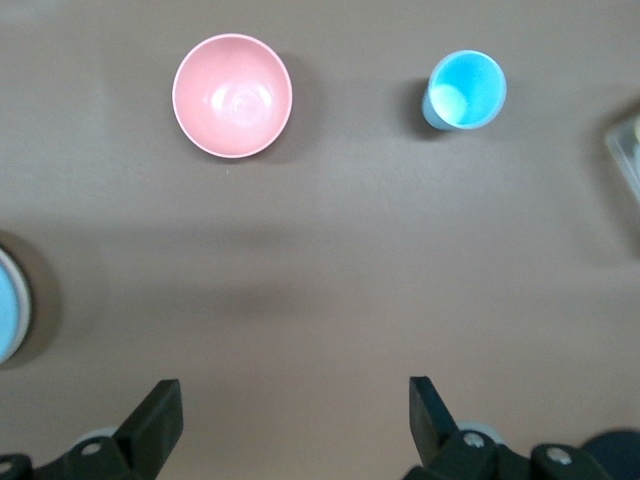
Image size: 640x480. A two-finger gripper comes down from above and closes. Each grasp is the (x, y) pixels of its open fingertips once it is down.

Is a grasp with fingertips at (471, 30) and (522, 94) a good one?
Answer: No

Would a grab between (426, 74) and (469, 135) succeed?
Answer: Yes

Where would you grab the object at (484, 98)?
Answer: [[424, 76], [470, 134]]

